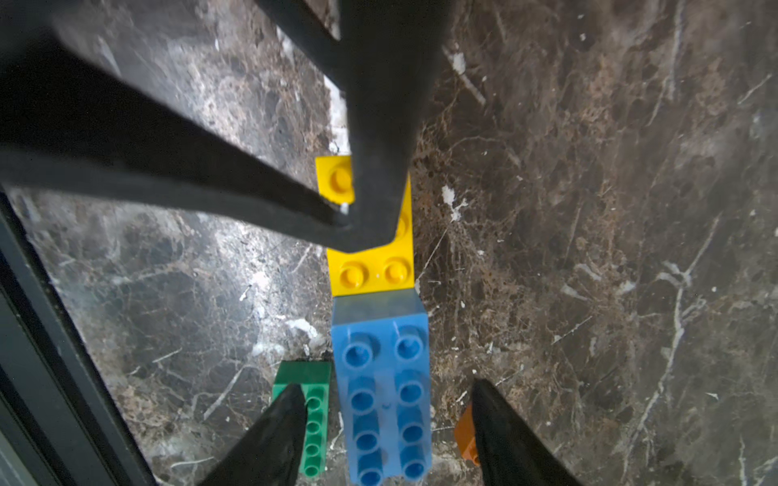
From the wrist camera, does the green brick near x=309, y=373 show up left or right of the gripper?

left

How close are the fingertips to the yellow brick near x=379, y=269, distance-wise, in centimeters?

4.2 centimeters

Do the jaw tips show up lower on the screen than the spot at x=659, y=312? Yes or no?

yes

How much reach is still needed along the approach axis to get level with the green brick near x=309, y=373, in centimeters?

5.1 centimeters

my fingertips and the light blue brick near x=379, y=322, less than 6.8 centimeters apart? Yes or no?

yes

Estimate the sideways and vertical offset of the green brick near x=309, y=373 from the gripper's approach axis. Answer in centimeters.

4.8 centimeters left, then 5.1 centimeters down

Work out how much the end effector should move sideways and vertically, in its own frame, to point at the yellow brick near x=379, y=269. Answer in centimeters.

0.4 centimeters left, then 3.5 centimeters up

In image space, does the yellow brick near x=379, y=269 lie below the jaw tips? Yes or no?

no

